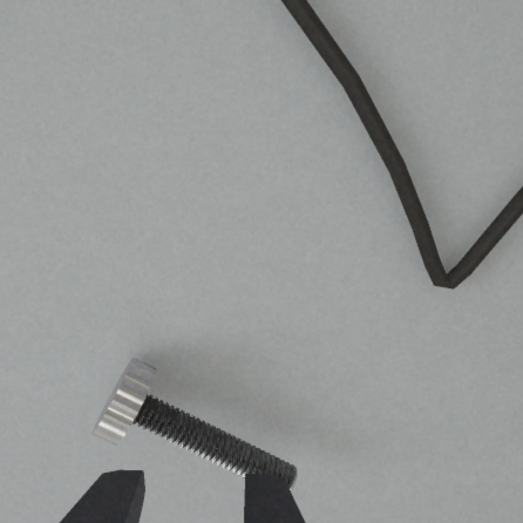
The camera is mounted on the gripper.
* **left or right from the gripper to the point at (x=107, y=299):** left
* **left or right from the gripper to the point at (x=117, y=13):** left
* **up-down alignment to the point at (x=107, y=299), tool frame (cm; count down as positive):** -2.1
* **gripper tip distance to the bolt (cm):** 2.3
